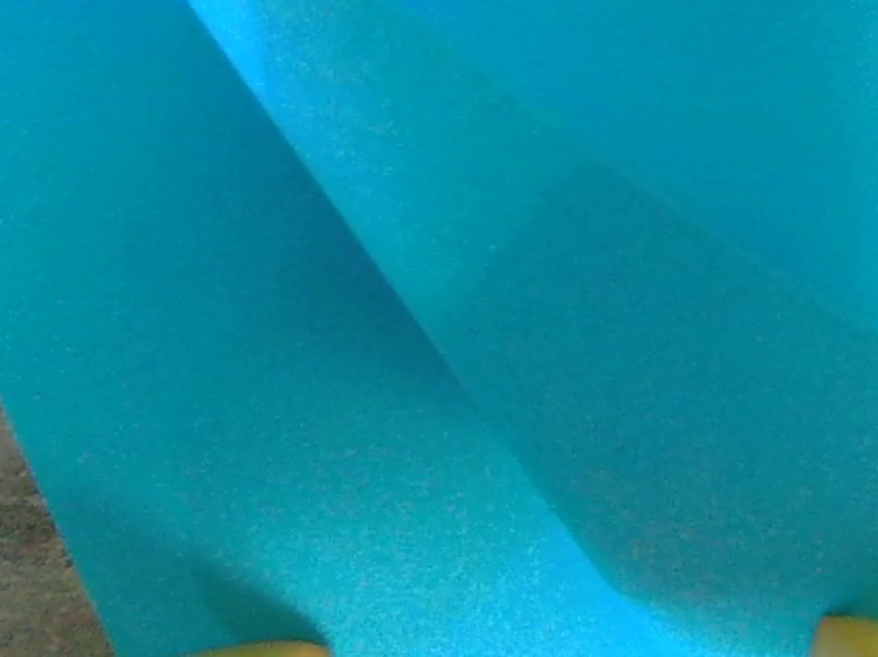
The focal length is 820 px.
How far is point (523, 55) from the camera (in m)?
0.064
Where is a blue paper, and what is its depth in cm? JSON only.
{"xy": [261, 450], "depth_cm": 7.2}
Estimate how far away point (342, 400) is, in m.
0.072
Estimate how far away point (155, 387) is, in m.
0.066
